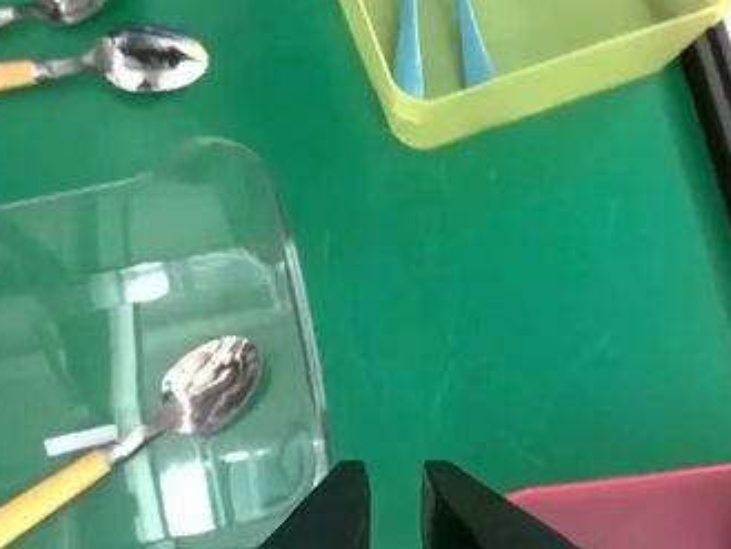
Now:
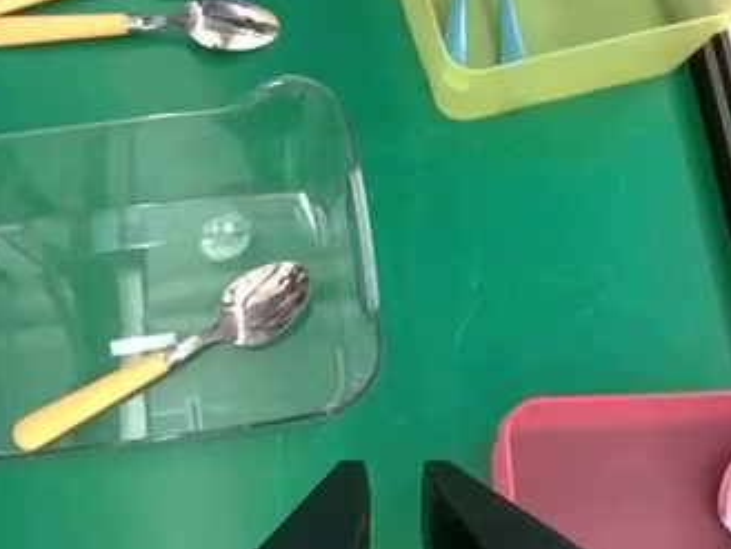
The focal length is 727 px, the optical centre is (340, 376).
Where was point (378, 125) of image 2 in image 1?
[329, 163]
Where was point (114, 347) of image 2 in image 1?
[49, 446]
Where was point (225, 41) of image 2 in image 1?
[151, 80]
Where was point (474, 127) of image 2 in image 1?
[438, 156]
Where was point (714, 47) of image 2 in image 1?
[708, 38]
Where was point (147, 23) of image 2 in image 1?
[56, 70]
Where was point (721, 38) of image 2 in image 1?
[715, 29]
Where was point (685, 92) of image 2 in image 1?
[677, 85]
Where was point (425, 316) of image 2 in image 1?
[397, 382]
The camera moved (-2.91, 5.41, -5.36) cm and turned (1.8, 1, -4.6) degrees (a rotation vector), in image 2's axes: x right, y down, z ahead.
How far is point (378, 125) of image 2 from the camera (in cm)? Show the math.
Same point in image 1: (329, 163)
Lens distortion: small
Without the rotation = (329, 163) rotated by (-1.8, -1, 4.6) degrees = (333, 187)
Parallax in y = 187 - 125 = 62 px
Pixels from centre = 187 - 376 = -189 px
Depth = (focal length × move down - pixels from centre × move ahead) / parallax = (727 × 5.41 - (-189) × (-5.36)) / 62 = (3933.07 - 1013.04) / 62 = 2920.03 / 62 = 47.1 cm
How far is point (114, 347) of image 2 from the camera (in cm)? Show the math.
Same point in image 1: (49, 446)
Lens distortion: small
Without the rotation = (49, 446) rotated by (-1.8, -1, 4.6) degrees = (28, 445)
Parallax in y = 445 - 347 = 98 px
Pixels from centre = 445 - 376 = 69 px
Depth = (focal length × move down - pixels from centre × move ahead) / parallax = (727 × 5.41 - 69 × (-5.36)) / 98 = (3933.07 - (-369.84)) / 98 = 4302.91 / 98 = 43.9 cm
